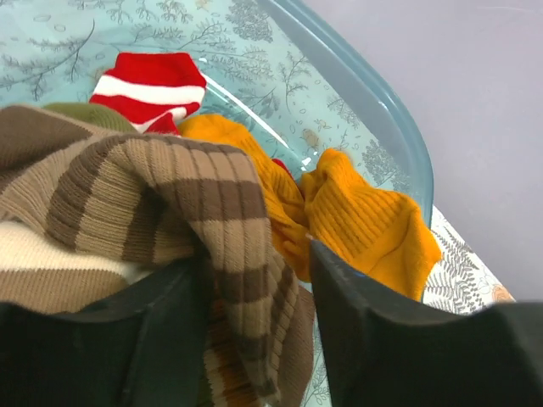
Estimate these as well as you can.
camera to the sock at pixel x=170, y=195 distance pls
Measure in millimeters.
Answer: I'd say 89 mm.
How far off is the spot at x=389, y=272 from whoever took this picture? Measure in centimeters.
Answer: That's 17.0 cm.
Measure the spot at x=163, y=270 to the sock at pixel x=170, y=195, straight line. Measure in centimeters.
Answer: About 2.7 cm.
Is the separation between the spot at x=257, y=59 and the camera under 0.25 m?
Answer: no
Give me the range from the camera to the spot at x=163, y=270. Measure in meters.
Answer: Roughly 0.102 m.
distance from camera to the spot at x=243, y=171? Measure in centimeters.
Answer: The camera is 9.9 cm from the spot at x=243, y=171.
